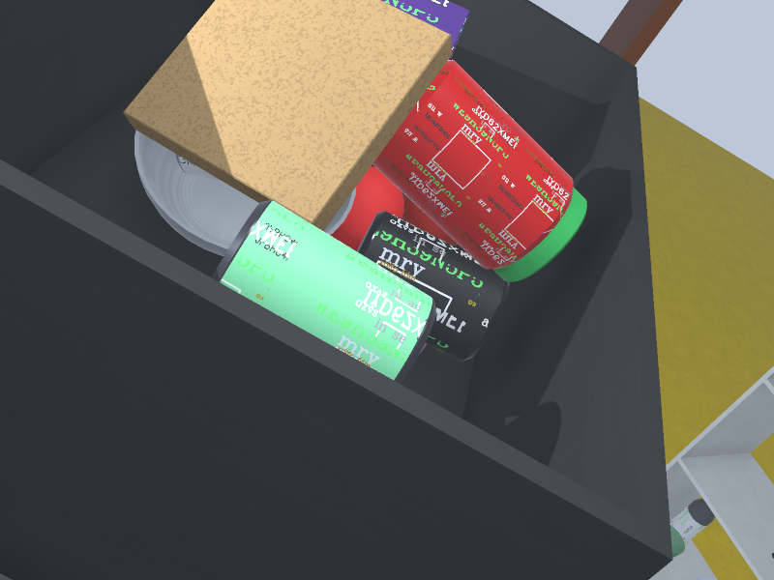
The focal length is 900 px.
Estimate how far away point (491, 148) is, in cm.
58.1
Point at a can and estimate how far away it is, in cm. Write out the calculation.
Location: (328, 290)
Endpoints: (236, 235), (424, 343)
Size in pixels = √((424 − 236)² + (343 − 235)²) = 217 px
True size ≈ 10.9 cm
Depth = focal length × true size ÷ size in pixels = 900 × 10.9 ÷ 217 = 45.2 cm
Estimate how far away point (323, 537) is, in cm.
38.5
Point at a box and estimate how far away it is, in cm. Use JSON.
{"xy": [291, 95], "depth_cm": 51.2}
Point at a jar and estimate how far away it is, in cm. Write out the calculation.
Location: (483, 178)
Endpoints: (439, 225), (525, 132)
Size in pixels = √((525 − 439)² + (225 − 132)²) = 127 px
True size ≈ 8.4 cm
Depth = focal length × true size ÷ size in pixels = 900 × 8.4 ÷ 127 = 59.5 cm
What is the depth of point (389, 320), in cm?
45.6
